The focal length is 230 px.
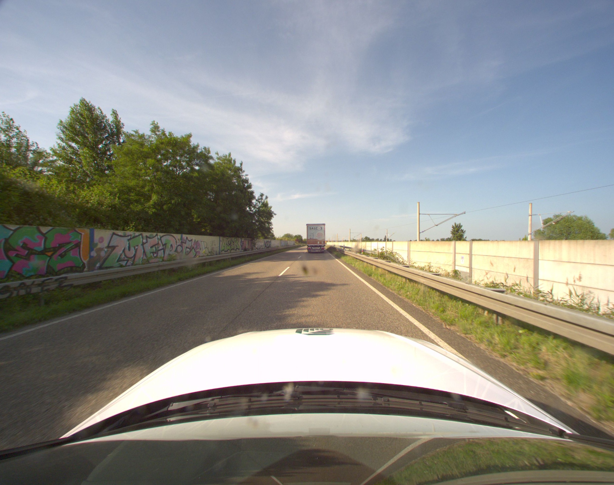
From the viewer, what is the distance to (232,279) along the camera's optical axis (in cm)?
965

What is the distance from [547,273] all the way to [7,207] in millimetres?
21462

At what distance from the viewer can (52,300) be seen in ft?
18.7

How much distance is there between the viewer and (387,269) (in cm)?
881

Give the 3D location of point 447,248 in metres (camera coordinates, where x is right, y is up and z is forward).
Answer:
(11.73, -0.62, 19.73)

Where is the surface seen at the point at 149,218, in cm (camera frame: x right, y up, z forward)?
(-1235, 173, 1753)

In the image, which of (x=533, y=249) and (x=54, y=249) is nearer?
(x=54, y=249)

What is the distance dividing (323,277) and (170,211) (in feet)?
48.6

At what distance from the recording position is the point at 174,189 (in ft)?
58.5

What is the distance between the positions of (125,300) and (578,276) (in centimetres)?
1508

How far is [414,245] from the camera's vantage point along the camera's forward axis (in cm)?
2323

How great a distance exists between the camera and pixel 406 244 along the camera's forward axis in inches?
967

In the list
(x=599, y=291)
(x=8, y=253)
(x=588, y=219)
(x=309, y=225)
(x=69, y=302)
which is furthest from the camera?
(x=588, y=219)

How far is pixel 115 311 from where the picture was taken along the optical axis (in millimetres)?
5211

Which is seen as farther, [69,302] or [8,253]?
[8,253]

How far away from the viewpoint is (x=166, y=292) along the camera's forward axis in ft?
23.7

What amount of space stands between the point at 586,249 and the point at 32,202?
901 inches

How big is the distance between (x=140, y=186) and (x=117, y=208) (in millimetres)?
3735

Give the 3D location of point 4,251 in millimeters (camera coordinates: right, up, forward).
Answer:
(-8698, -298, 6506)

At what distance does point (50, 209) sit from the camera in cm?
920

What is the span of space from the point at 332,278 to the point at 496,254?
12289mm

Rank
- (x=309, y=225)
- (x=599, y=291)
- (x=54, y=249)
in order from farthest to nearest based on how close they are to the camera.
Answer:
(x=309, y=225) > (x=599, y=291) > (x=54, y=249)

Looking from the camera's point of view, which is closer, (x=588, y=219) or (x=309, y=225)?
(x=309, y=225)
